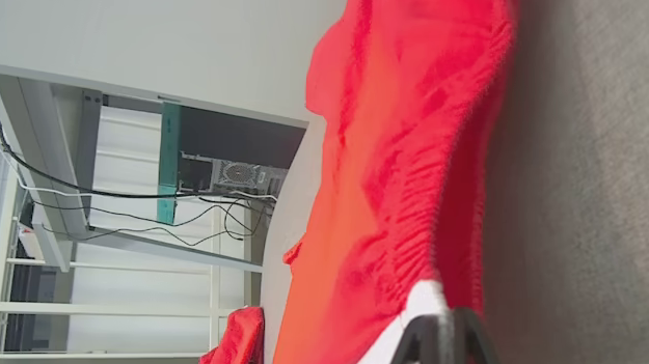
In this image, the surface at (105, 305) is behind the garment at (398, 137) by roughly 169.8 cm.
Comparing the surface at (278, 3) and the surface at (621, 116), the smaller distance from the camera belongs to the surface at (621, 116).
In camera coordinates, the surface at (544, 169) has a depth of 16.6 cm.
The vector from the garment at (398, 137) to the surface at (105, 305) has a length of 190.6 cm.
distance from the surface at (621, 116) to the surface at (544, 169) is roughly 3.4 cm
The estimated distance from the surface at (60, 28) to the surface at (34, 3) is 4.1 cm.
The camera is separated from the surface at (34, 3) by 72.8 cm.
